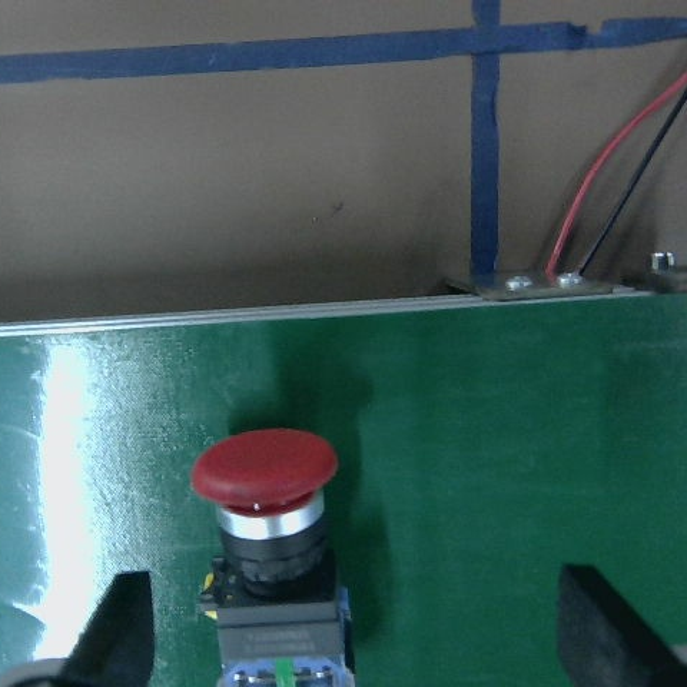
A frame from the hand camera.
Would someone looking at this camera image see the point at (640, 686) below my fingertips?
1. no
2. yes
2. yes
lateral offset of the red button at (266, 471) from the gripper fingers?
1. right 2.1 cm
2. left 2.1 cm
2. left 2.1 cm
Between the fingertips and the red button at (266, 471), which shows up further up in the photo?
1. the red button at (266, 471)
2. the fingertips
1. the red button at (266, 471)
